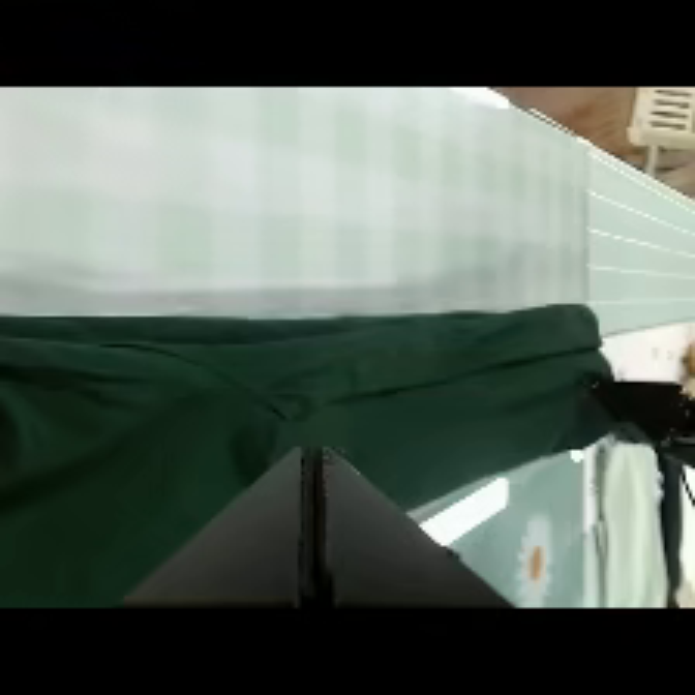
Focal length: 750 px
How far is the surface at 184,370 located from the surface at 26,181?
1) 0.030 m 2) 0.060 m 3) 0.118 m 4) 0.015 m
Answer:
3
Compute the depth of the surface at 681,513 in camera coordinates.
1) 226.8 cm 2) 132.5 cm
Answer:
2
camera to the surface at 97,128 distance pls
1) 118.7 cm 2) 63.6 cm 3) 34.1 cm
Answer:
3
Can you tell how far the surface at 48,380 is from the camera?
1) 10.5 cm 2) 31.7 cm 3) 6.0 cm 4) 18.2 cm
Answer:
2
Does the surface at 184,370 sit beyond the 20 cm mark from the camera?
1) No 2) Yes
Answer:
2
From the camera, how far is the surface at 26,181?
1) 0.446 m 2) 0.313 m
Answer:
2
